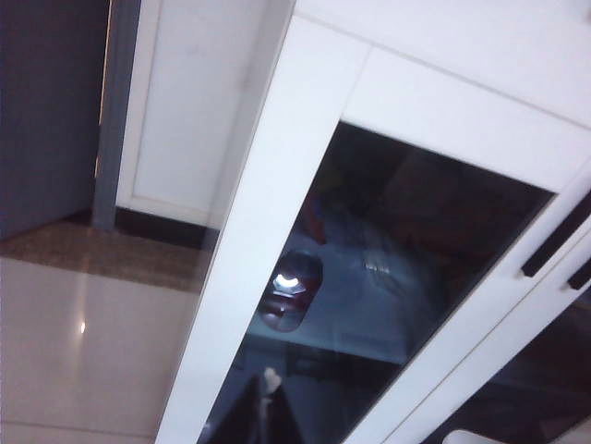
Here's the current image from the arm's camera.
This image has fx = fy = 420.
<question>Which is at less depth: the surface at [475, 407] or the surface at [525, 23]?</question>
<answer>The surface at [525, 23].</answer>
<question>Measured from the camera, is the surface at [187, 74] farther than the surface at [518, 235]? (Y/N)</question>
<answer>Y.</answer>
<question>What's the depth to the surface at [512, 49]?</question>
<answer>35.2 cm.</answer>
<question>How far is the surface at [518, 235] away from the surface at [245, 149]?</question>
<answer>33.0 cm.</answer>
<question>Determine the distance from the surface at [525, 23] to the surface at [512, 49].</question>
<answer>2.1 cm.</answer>
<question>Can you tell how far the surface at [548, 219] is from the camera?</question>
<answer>47.2 cm.</answer>
